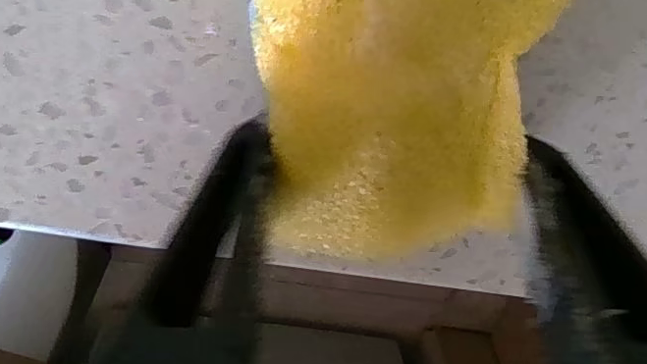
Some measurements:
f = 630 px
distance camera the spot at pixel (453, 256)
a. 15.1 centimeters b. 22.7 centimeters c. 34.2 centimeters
a. 15.1 centimeters
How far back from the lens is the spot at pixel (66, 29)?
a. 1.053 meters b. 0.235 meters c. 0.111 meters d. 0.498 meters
c. 0.111 meters
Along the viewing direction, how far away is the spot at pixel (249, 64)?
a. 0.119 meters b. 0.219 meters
a. 0.119 meters
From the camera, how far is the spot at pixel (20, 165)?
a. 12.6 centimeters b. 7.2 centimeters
a. 12.6 centimeters
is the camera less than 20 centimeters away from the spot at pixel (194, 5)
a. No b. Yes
b. Yes
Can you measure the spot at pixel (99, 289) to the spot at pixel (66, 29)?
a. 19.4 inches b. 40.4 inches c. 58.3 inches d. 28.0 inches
b. 40.4 inches
